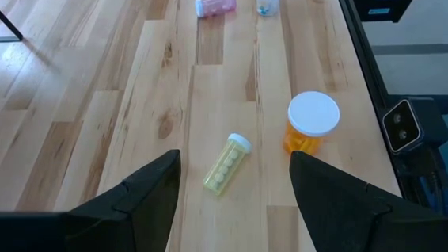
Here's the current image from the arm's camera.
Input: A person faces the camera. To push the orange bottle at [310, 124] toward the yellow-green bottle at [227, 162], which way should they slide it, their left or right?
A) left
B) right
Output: B
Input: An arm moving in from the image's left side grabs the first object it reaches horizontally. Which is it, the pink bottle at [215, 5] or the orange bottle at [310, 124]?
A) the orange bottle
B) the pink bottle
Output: B
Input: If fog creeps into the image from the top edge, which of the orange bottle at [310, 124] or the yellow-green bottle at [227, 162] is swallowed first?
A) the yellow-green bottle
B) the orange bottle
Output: B
